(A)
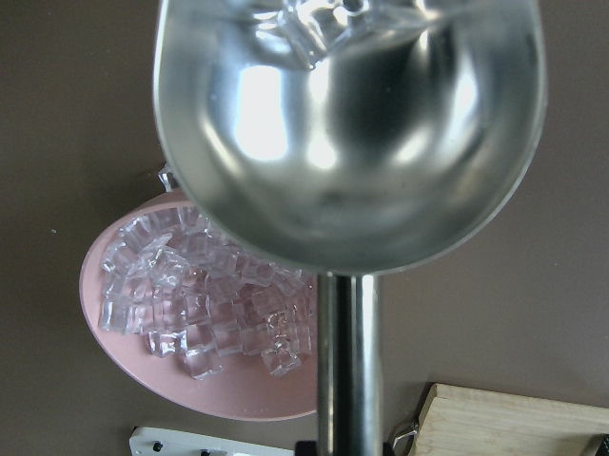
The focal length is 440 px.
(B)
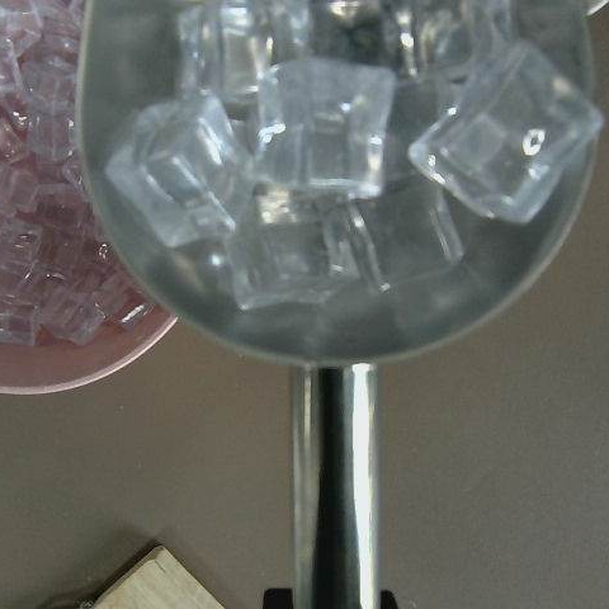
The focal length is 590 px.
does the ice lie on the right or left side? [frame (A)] left
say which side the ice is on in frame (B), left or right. right
